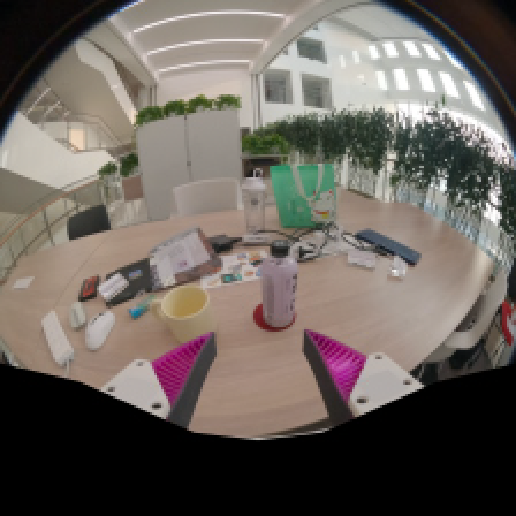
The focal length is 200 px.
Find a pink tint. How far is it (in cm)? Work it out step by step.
Location: (277, 289)
Edge pixels: (263, 284), (296, 284)
Size in the image = 296 − 263 = 33 px
Actual size ≈ 5.2 cm
Depth = focal length × actual size / size in the image = 200 × 5.2 / 33 = 31.5 cm
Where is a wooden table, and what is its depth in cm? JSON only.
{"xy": [254, 381], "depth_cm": 28.6}
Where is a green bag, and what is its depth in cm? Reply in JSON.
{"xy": [305, 192], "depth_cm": 75.3}
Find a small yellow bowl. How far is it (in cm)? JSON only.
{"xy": [185, 305], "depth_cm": 39.4}
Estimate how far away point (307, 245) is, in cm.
66.3
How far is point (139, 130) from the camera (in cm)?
217.2
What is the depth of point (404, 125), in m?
1.707
